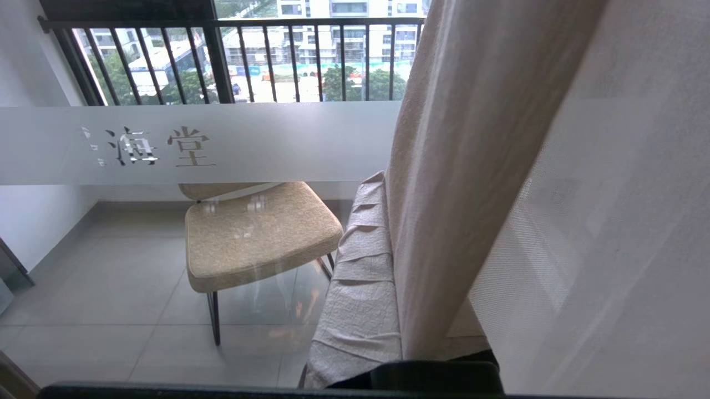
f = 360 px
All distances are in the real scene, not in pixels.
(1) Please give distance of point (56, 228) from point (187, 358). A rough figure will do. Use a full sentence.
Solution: Measured point to point, point (56, 228) and point (187, 358) are 1.1 m apart.
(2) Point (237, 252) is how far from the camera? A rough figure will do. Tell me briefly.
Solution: Point (237, 252) is at a depth of 1.4 m.
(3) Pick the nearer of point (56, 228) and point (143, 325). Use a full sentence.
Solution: Point (56, 228) and point (143, 325) differ in depth, and the closer of them is point (143, 325).
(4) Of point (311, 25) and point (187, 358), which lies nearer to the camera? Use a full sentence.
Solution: Looking at point (311, 25) and point (187, 358), what sits nearer the lens is point (187, 358).
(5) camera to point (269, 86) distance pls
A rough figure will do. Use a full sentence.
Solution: Seen from the camera, point (269, 86) lies at a depth of 1.9 m.
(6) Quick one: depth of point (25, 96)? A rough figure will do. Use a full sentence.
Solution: From where the picture was taken, point (25, 96) is about 1.8 m away.
